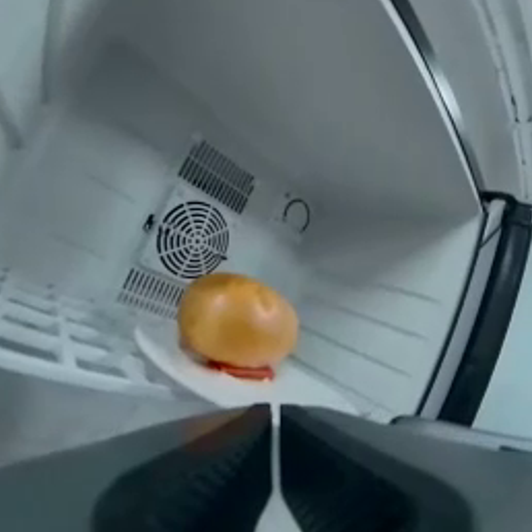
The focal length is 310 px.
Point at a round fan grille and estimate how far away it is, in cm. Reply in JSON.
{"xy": [194, 234], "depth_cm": 30.9}
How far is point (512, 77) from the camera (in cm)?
144.9
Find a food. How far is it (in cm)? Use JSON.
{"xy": [236, 324], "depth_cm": 16.2}
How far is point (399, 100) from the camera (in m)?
0.205
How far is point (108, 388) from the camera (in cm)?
11.8
